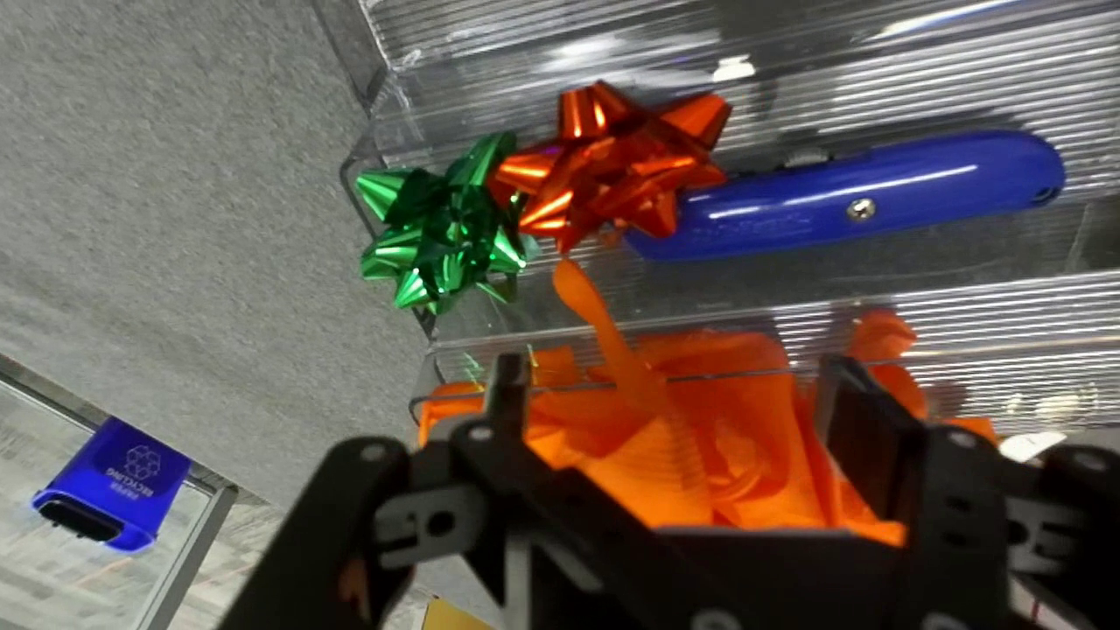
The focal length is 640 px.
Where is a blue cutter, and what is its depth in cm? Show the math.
Position in the image: (849, 197)
Opposite edges: (838, 160), (851, 238)
Span in the image = sqrt((851 - 838)^2 + (238 - 160)^2) = 79 px
Real span: about 2.5 cm
Distance = focal length * real span / span in the image = 640 * 2.5 / 79 = 20.3 cm
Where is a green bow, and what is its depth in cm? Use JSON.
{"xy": [446, 228], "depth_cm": 20.7}
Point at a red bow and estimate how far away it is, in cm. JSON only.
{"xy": [612, 166], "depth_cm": 19.1}
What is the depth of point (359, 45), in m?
0.236
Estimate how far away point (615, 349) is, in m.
0.217
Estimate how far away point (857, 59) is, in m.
0.199
